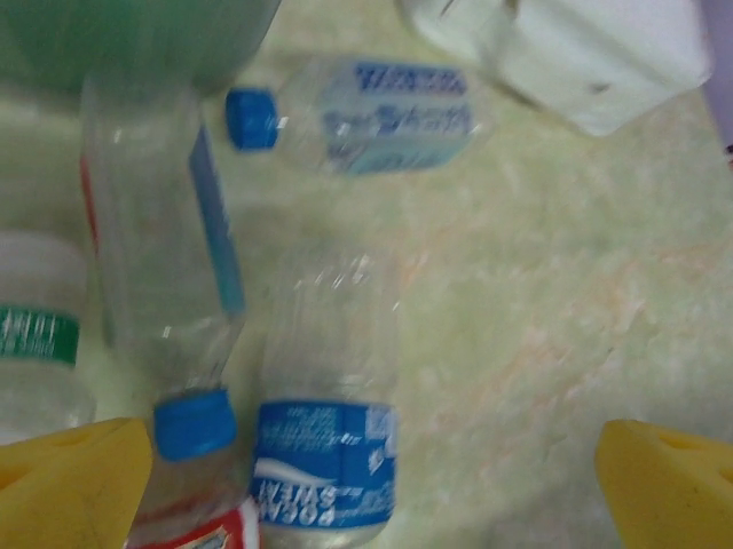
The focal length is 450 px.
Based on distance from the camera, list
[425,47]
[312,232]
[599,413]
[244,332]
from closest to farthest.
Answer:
[244,332] < [312,232] < [599,413] < [425,47]

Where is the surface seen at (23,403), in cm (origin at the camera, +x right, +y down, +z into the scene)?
(-11.1, 4.2, 14.4)

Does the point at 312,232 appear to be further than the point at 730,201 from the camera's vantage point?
No

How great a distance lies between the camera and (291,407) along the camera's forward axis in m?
0.181

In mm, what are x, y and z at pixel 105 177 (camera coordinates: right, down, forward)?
(-104, -39, 179)

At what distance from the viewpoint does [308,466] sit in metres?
0.171

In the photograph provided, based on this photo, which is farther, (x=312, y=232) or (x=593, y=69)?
(x=593, y=69)

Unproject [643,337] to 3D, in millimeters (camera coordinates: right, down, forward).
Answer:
(236, 55, 381)

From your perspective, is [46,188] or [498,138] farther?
[498,138]

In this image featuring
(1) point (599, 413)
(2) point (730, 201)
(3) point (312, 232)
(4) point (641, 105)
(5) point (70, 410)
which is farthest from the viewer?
(2) point (730, 201)

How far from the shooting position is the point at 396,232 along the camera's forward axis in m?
0.294

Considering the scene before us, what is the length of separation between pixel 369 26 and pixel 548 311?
0.830ft

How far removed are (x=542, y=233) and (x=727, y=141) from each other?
46.8 centimetres

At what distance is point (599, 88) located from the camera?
36.2 centimetres

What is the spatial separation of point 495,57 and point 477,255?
6.22 inches

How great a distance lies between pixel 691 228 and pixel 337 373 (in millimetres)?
462

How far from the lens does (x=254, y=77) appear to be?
278mm

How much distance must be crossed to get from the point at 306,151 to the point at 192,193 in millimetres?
80

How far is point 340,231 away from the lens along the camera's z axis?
0.904ft

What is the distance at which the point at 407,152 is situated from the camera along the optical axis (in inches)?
10.50

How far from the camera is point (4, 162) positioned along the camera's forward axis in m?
0.205

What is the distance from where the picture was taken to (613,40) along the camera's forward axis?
0.327 metres

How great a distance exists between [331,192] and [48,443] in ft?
0.730
